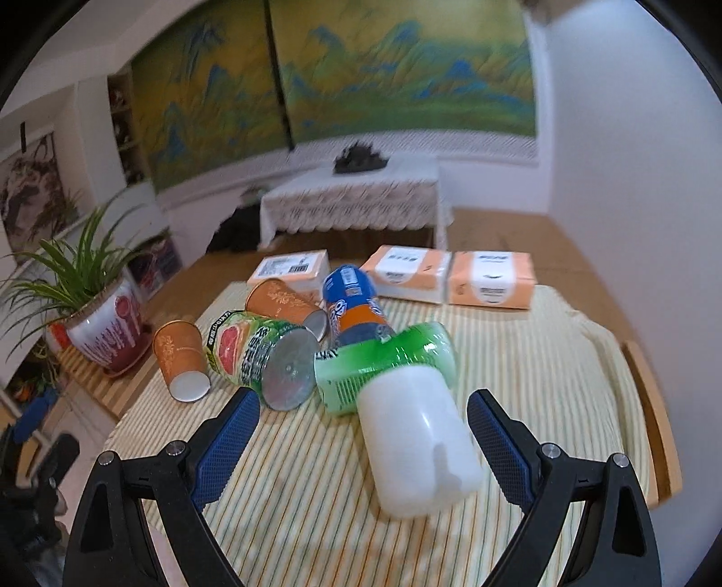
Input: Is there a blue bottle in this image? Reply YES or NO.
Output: YES
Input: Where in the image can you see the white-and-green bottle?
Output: <406, 407>
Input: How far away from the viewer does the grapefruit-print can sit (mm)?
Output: 217 mm
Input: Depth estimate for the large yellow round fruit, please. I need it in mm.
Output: I can't tell, because I don't see any large yellow round fruit.
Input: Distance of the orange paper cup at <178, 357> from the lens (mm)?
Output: 263 mm
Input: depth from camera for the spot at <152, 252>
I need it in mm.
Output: 1979 mm
